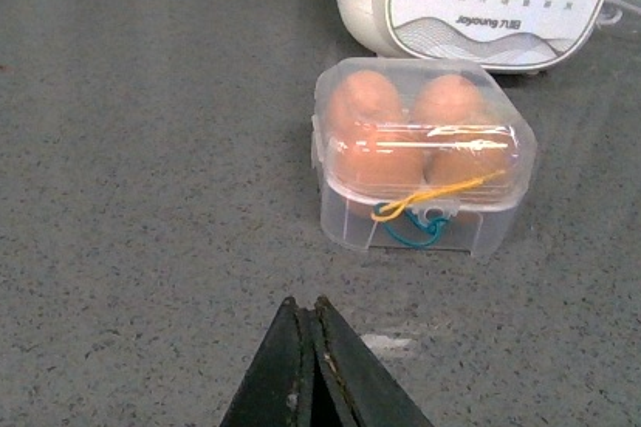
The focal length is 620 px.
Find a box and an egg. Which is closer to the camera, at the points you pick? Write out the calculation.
Box: pixel (421, 150), depth: about 28.9 cm
Egg: pixel (449, 99), depth: about 32.9 cm
Compare the depths: 28.9 < 32.9
Closer: box
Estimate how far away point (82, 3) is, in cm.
61.6
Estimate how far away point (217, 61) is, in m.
0.508
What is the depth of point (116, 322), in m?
0.262
